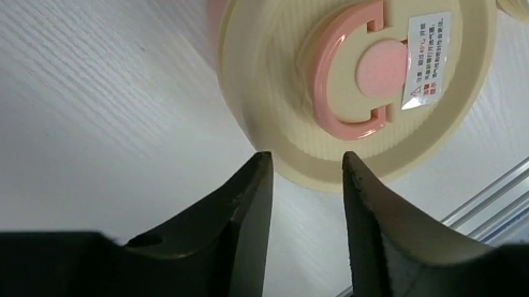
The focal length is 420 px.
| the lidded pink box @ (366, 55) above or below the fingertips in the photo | above |
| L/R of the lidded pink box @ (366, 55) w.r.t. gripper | right |
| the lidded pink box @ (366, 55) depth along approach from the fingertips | 3.1 centimetres |
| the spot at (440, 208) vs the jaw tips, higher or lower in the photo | lower |
